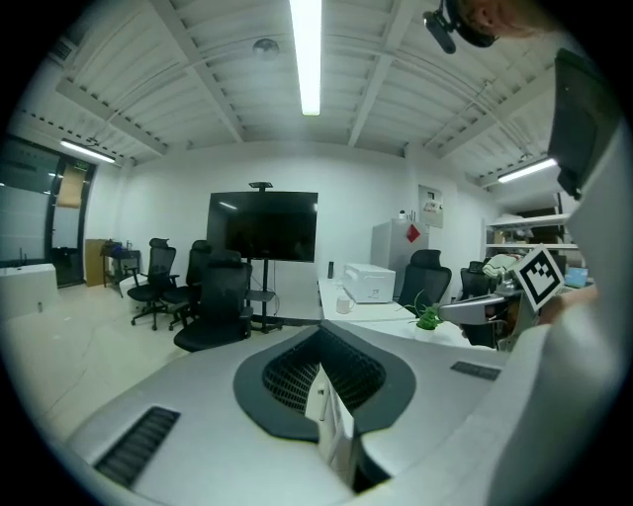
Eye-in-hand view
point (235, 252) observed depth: 1.377 m.
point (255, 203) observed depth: 1.448 m.
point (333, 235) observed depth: 1.986 m.
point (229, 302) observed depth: 1.216 m.
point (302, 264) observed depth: 1.986 m.
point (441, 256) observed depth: 1.860 m.
